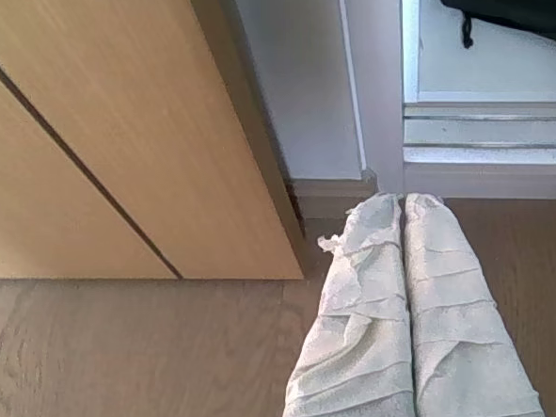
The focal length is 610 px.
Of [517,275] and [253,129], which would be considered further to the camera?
[517,275]

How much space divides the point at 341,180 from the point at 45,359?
1.435ft

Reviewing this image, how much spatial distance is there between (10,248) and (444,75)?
57.3 cm

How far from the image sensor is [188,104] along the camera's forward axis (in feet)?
1.523

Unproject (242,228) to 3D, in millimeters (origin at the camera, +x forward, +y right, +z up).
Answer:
(640, -34, -21)

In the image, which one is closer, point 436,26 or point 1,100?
point 1,100

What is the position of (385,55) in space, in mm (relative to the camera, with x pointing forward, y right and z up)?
(575, 102, 143)

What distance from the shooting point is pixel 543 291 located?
27.75 inches

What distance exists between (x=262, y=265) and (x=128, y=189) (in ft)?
0.665

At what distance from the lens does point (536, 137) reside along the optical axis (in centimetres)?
72.9

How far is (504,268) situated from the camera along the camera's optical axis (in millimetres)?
728

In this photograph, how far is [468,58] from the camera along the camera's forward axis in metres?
0.797

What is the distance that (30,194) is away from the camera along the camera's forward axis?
0.616 metres

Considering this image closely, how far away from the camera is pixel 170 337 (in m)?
0.774

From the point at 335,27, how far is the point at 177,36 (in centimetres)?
18.3

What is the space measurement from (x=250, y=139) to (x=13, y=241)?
35.6cm

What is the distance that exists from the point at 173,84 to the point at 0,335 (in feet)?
1.766

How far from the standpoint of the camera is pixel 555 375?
656mm

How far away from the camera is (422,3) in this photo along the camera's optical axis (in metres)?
0.846

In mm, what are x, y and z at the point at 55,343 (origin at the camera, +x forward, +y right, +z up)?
(804, -282, -173)

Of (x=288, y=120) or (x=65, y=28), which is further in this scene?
(x=288, y=120)
